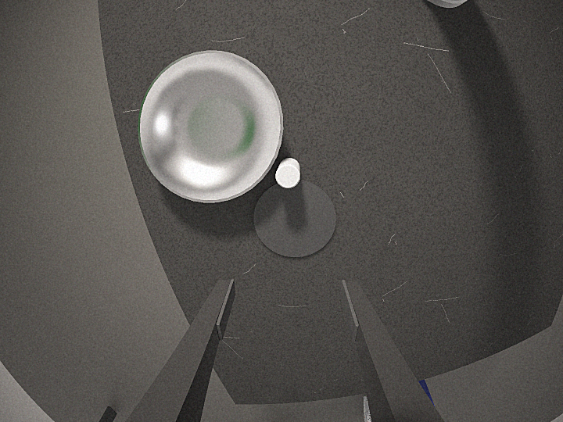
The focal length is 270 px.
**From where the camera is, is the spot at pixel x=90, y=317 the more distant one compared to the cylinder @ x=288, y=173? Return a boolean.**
true

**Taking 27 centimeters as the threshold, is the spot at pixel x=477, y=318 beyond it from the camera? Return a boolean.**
true

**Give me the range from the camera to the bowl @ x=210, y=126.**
About 30.0 centimeters from the camera.

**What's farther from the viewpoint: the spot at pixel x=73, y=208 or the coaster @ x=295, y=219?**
The spot at pixel x=73, y=208 is more distant.

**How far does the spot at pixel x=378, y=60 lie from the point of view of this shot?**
I'd estimate 26.7 centimeters.

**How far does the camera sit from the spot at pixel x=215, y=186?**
30.5 centimeters, roughly.

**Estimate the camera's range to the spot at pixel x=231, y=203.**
33.3 centimeters or so.

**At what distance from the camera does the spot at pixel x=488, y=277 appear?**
It's about 34.6 centimeters away.

